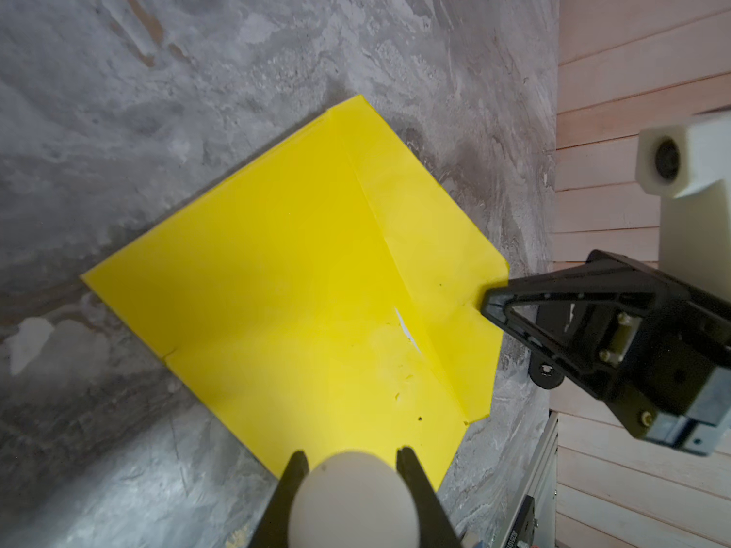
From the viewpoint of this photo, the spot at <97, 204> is 3 inches away.
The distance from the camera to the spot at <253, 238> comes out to 5 inches.
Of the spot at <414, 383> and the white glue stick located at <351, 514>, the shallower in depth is the white glue stick located at <351, 514>.
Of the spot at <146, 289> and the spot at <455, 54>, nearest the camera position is the spot at <146, 289>.
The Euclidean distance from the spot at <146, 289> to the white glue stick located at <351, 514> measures 3 inches.
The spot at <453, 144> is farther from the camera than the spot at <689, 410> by 4 inches.
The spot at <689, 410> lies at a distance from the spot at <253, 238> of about 8 inches.
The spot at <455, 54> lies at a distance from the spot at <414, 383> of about 9 inches.
